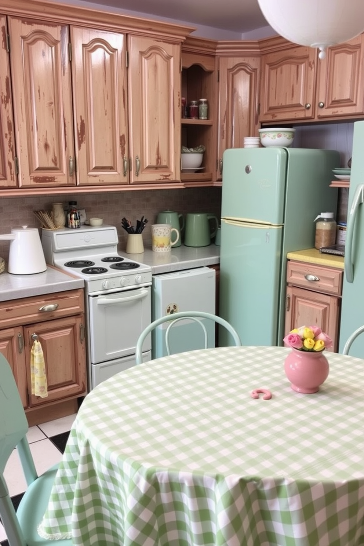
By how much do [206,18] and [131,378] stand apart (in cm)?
289

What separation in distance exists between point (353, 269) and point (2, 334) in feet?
6.36

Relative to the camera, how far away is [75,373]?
292 centimetres

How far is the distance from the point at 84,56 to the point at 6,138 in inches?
26.6

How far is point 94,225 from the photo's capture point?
3398 millimetres

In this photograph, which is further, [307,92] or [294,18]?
[307,92]

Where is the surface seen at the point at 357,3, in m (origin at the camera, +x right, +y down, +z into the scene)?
(0.44, -0.67, 1.25)

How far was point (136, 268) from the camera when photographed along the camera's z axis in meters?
3.04

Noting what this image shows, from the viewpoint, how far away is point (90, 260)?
3289 mm

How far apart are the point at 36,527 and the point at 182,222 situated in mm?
2764

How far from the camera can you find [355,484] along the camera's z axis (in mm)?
1161

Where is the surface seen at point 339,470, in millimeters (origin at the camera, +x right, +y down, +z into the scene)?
(373, 467, 1195)

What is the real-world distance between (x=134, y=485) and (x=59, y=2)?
2.96 metres

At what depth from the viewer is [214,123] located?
3621 millimetres

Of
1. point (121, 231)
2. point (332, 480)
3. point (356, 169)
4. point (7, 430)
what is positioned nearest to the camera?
point (332, 480)

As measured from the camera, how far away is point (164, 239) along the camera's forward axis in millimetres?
3561

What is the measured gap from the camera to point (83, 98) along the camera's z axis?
9.70 feet

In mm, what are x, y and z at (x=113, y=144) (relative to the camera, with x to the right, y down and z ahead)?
(-423, -794, 3117)

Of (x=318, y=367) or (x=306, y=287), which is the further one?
(x=306, y=287)

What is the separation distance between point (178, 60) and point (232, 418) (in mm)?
2586

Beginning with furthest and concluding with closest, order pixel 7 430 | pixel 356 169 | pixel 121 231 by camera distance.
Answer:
pixel 121 231 > pixel 356 169 > pixel 7 430

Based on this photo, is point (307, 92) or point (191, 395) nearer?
point (191, 395)

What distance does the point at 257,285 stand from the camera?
3.32 m
